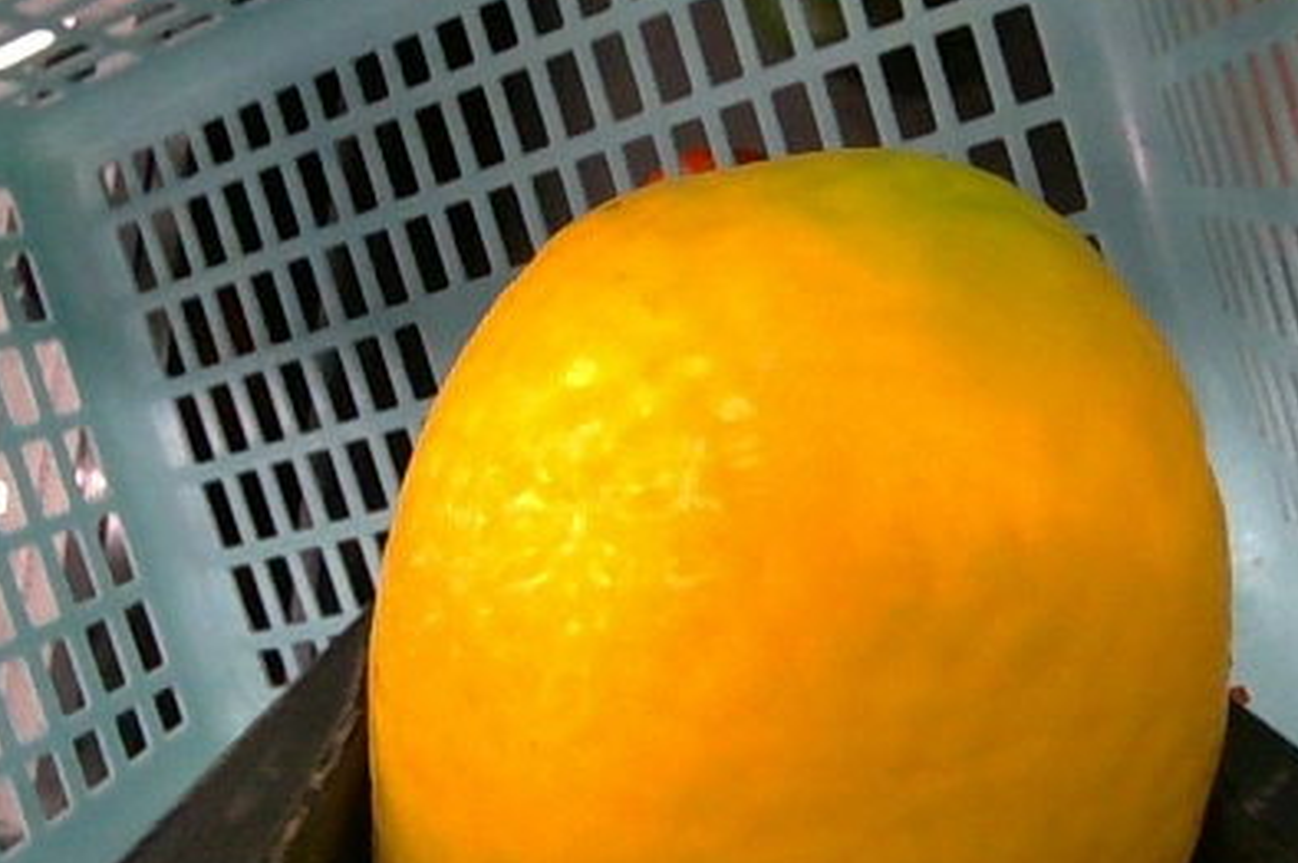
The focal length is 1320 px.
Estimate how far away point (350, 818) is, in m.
0.082
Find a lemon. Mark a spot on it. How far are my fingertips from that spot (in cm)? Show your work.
Where the fingertips would meet: pixel (729, 656), depth ~ 10.0 cm
Lemon: pixel (798, 643), depth ~ 6.4 cm
Ahead = object depth - fingertip depth = 6.4 - 10.0 = -3.6 cm
Right of the fingertips ~ 0.1 cm
Down from the fingertips ~ -0.9 cm
Total distance = sqrt(ahead**2 + right**2 + down**2) = sqrt((-3.6)**2 + 0.1**2 + (-0.9)**2) = 3.7 cm
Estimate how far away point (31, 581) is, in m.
0.371
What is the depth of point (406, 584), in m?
0.075
